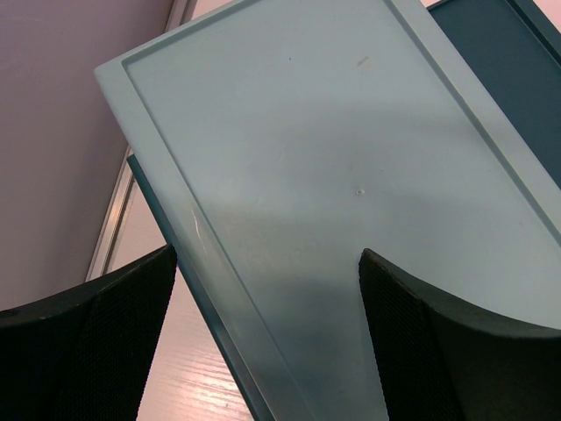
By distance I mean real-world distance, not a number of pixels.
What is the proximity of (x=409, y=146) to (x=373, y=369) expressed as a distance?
0.101 metres

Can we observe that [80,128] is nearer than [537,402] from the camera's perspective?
No

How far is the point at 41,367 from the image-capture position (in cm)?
6.7

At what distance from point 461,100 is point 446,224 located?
6.2cm

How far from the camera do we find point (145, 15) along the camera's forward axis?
0.347 m

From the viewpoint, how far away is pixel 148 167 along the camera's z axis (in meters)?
0.158

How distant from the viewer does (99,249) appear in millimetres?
330

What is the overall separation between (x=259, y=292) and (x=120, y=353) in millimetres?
60

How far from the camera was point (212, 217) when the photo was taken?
15.2 cm

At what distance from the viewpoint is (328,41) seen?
0.175 metres

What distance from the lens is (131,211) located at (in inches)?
12.84

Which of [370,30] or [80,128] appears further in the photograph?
[80,128]

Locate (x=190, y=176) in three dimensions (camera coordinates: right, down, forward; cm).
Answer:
(-4.0, -1.6, 15.6)

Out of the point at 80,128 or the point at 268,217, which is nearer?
the point at 268,217

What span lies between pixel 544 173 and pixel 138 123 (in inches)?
7.49

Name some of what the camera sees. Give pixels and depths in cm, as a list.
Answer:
- light teal lid [333, 148]: 16.1 cm

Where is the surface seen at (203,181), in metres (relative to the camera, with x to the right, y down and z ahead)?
(-0.034, -0.014, 0.156)

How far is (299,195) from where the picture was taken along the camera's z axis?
6.10 inches
